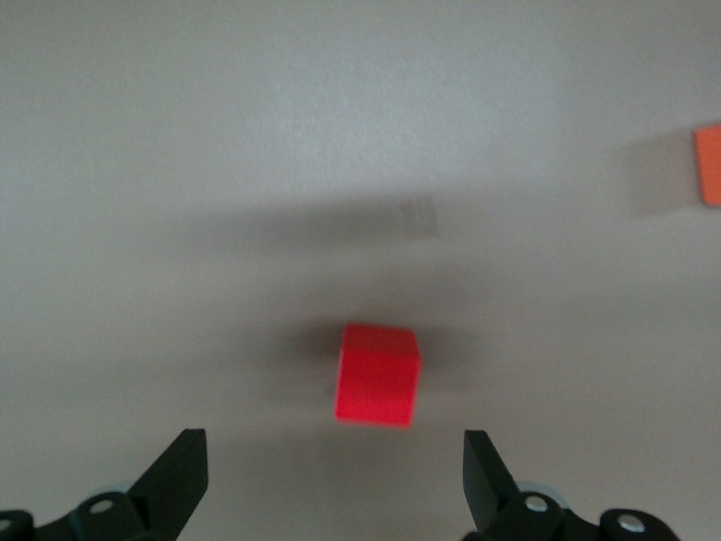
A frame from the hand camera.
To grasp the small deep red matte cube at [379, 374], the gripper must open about 4.8 centimeters.
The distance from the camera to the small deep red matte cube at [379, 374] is 26.5 centimeters.
